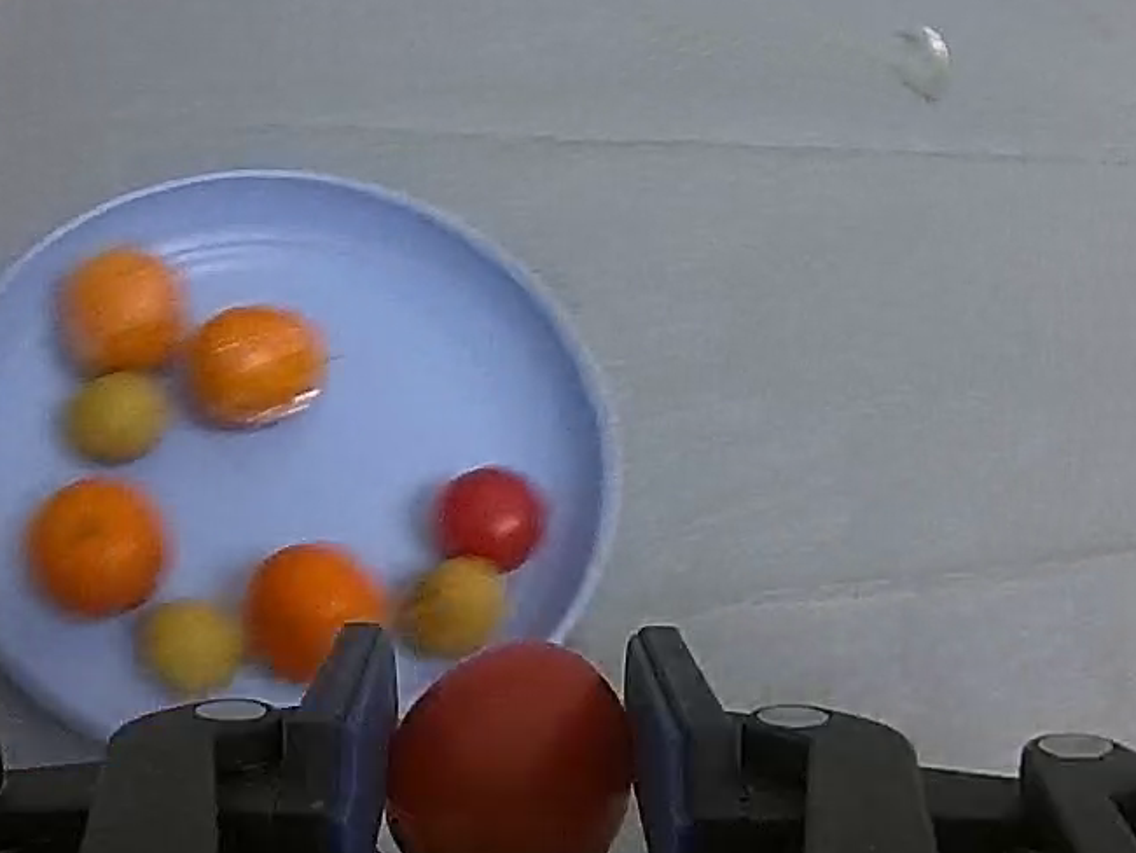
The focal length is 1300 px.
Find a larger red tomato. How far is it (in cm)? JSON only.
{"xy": [512, 775], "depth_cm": 12.6}
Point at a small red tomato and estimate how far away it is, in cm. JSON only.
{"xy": [490, 516], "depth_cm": 36.1}
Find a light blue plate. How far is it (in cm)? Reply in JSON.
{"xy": [277, 224], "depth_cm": 41.8}
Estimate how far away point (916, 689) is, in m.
0.381
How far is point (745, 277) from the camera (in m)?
0.464
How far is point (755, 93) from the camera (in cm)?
51.8
